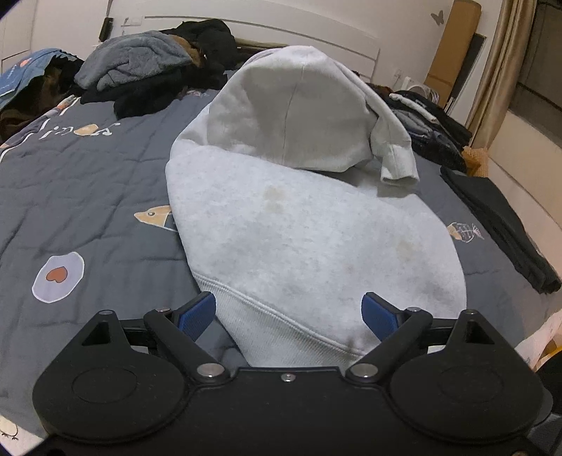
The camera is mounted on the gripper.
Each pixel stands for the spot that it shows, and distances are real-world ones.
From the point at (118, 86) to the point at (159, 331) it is 0.787 meters.
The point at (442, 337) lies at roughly 0.085 meters from the camera.
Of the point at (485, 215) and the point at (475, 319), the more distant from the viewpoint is the point at (485, 215).
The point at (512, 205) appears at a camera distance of 1.211 meters.
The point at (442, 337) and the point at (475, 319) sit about 0.016 meters from each other.
